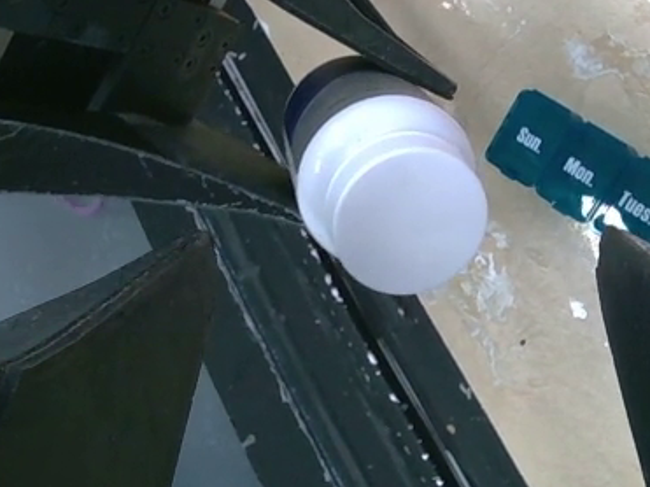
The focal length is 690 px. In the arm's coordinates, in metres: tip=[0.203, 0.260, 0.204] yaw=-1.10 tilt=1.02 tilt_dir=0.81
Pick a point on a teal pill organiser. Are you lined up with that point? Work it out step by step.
Teal pill organiser: pixel (643, 207)
Where the gripper would land if it went straight down: (446, 239)
Offset right in the image ~ 0.020 m
Offset up in the image ~ 0.007 m
Image right, in the arm's axes = (cos(yaw), sin(yaw)) = (cos(-1.10), sin(-1.10)) = (0.454, -0.891)
Image up, in the arm's axes = (-sin(yaw), cos(yaw)) = (0.891, 0.454)
Move = offset right * image right + offset up * image up = 0.020 * (0.454, -0.891) + 0.007 * (0.891, 0.454) = (0.015, -0.015) m
Goal = tip + move = (0.203, 0.260) + (0.015, -0.015) = (0.218, 0.245) m
Distance to move = sqrt(0.015**2 + (-0.015)**2) = 0.021 m
Lined up (within 0.02 m)? 0.021 >= 0.02, so no
